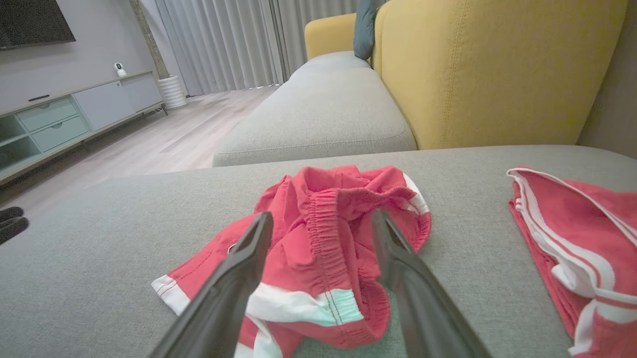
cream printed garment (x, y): Not in frame
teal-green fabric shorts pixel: No teal-green fabric shorts in view
the red shorts seen at (324,238) camera distance: 16 centimeters
